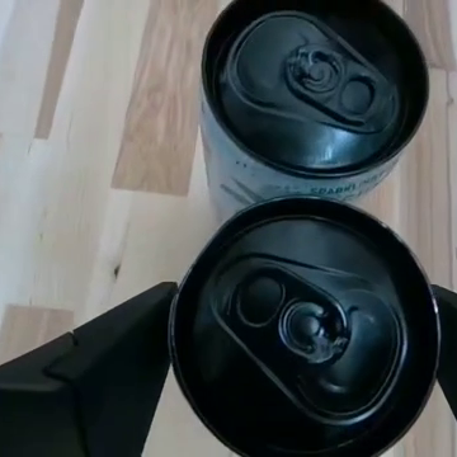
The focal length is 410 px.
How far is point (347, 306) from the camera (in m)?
0.09
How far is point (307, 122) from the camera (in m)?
0.10
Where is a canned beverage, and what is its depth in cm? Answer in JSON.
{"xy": [314, 84], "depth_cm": 9.7}
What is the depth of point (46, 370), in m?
0.06
